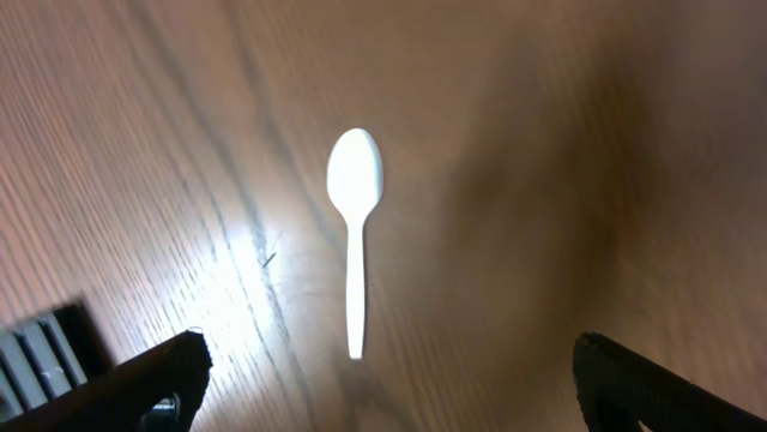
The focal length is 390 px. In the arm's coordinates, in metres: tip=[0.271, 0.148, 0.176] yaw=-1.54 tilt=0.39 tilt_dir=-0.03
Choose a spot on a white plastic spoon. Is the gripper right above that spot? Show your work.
White plastic spoon: pixel (355, 169)
Spot straight below the gripper: (379, 244)
Error right in the picture ~ -0.017 m
Error up in the picture ~ 0.054 m
Picture right, in the arm's axes = (cos(yaw), sin(yaw)) = (cos(-1.54), sin(-1.54)) = (0.031, -1.000)
Picture up, in the arm's axes = (-sin(yaw), cos(yaw)) = (1.000, 0.031)
Move = error right * picture right + error up * picture up = -0.017 * (0.031, -1.000) + 0.054 * (1.000, 0.031) = (0.053, 0.019) m
Goal = tip + move = (0.271, 0.148) + (0.053, 0.019) = (0.324, 0.167) m
Length of the move = sqrt(0.053**2 + 0.019**2) = 0.056 m
Lined up (within 0.02 m)? 0.056 >= 0.02, so no
